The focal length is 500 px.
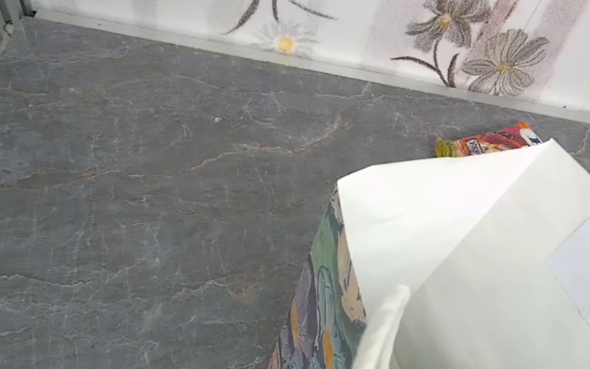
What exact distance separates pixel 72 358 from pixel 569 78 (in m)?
0.61

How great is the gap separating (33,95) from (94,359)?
25.9 cm

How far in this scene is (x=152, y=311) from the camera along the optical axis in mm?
418

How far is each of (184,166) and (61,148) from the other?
0.11 meters

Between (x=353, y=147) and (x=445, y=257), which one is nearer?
(x=445, y=257)

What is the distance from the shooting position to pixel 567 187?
21.9 centimetres

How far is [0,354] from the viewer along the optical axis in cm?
38.9

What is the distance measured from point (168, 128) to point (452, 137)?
0.33 metres

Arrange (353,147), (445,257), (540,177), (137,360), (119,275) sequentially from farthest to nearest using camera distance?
(353,147) > (119,275) > (137,360) > (445,257) > (540,177)

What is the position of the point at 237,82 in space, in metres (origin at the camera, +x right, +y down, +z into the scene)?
(-0.063, -0.109, 0.564)

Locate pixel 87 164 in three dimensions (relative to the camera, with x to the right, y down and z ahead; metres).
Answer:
(-0.190, -0.019, 0.480)

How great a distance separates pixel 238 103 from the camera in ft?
1.81

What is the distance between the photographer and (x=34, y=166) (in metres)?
0.47

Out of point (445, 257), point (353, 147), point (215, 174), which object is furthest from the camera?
point (353, 147)

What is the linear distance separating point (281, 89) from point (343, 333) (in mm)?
414

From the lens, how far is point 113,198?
1.530 feet

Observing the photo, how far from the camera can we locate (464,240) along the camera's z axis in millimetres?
272

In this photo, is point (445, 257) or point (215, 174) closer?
point (445, 257)

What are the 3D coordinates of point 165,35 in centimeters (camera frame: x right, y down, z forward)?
(-14.7, -16.3, 58.1)

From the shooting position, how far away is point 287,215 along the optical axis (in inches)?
19.23

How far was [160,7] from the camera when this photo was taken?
56.7 cm

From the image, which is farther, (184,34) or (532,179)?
(184,34)

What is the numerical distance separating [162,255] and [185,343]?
0.08 meters
